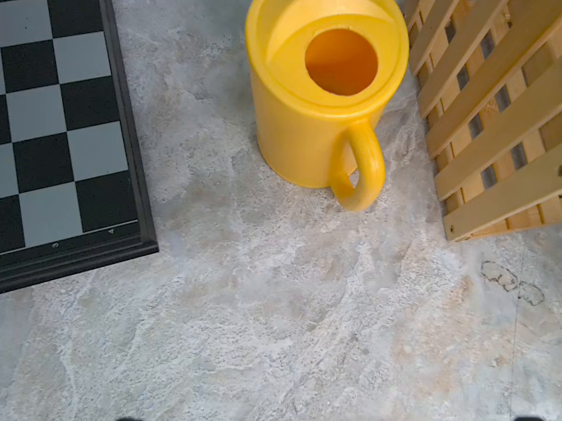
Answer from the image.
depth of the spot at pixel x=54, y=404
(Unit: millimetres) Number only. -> 283
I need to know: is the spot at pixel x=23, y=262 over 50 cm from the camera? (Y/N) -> N.
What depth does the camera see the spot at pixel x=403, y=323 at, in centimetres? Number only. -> 29.0
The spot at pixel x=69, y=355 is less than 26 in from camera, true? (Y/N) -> Y.
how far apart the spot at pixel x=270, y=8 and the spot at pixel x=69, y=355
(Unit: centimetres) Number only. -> 26.1
